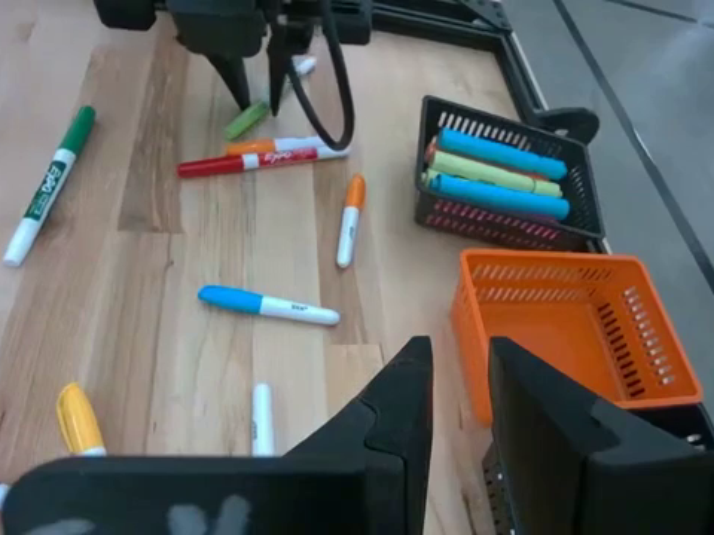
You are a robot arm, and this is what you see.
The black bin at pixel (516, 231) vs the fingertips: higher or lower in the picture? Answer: In the picture, the black bin at pixel (516, 231) appears higher than the fingertips.
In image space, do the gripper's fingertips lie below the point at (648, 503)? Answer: Nope.
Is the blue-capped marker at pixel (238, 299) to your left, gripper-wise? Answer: Yep
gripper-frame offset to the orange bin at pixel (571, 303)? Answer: The fingertips will meet the orange bin at pixel (571, 303) after a gripper-frame move of 11.7 centimeters right, 10.7 centimeters down and 25.8 centimeters forward.
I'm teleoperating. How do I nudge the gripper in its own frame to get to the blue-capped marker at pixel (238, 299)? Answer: The fingertips will meet the blue-capped marker at pixel (238, 299) after a gripper-frame move of 12.1 centimeters left, 6.8 centimeters down and 18.0 centimeters forward.
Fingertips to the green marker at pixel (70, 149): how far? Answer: The green marker at pixel (70, 149) is 34.1 centimeters away.
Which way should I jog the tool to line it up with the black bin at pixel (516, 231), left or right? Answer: Right, judging by the image.
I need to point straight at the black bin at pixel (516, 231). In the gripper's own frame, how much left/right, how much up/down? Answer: The sideways and vertical offset from the gripper's axis to the black bin at pixel (516, 231) is 7.1 centimeters right and 5.1 centimeters down.
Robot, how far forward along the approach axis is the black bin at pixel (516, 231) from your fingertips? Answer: Approximately 27.5 centimeters.
